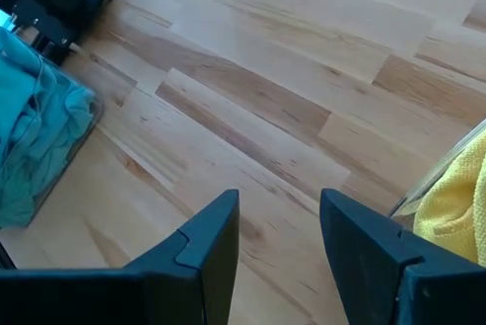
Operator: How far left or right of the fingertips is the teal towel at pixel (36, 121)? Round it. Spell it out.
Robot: Twenty-nine centimetres left
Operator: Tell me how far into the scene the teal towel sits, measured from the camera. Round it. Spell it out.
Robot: Forty centimetres
